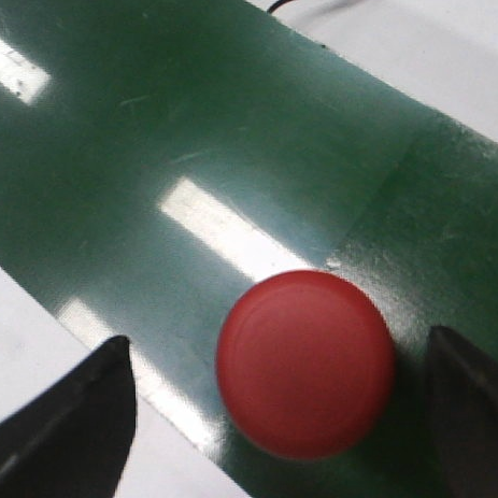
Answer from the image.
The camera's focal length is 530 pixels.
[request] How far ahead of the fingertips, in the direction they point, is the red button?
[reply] In the pointing direction, the distance still to close between the jaws and the red button is 1.0 cm.
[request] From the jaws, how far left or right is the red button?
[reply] I need to move sideways to line up with the red button, and the move is 0.4 cm right.
